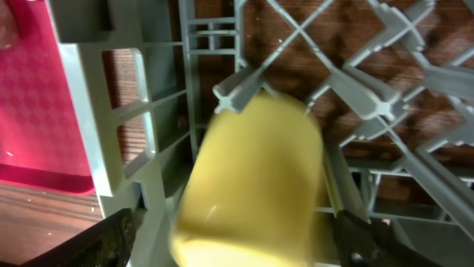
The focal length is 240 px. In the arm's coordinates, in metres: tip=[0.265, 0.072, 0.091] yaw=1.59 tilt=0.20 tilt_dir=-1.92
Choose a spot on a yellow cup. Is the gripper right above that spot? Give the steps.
Yellow cup: pixel (248, 185)
Where the gripper would land: (238, 207)
Gap right in the image ≈ 0.003 m
Gap up in the image ≈ 0.006 m
Image right, in the arm's axes = (cos(yaw), sin(yaw)) = (cos(1.59), sin(1.59)) = (-0.019, 1.000)
Image up, in the arm's axes = (-sin(yaw), cos(yaw)) = (-1.000, -0.019)
Move = gap right × image right + gap up × image up = 0.003 × (-0.019, 1.000) + 0.006 × (-1.000, -0.019) = (-0.006, 0.003) m
Target = tip + move = (0.265, 0.072) + (-0.006, 0.003) = (0.259, 0.075) m
Length of the move = √((-0.006)² + 0.003²) = 0.007 m
Lined up (within 0.02 m)? 0.007 < 0.02, so yes
